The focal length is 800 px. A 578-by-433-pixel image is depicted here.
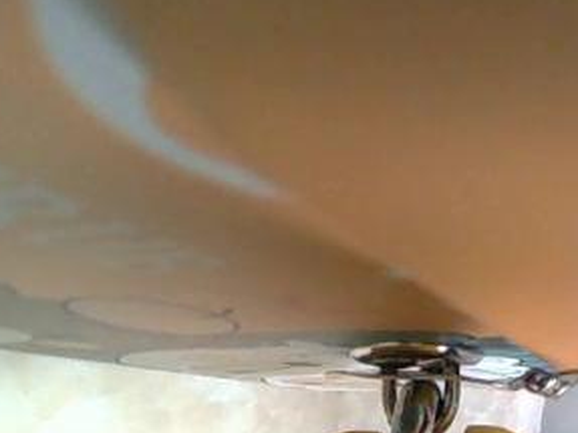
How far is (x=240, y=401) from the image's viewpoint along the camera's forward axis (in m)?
0.195

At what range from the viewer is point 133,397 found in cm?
15.9

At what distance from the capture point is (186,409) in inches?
6.89

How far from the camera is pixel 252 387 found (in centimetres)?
19.9

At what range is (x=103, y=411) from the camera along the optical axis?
152 mm
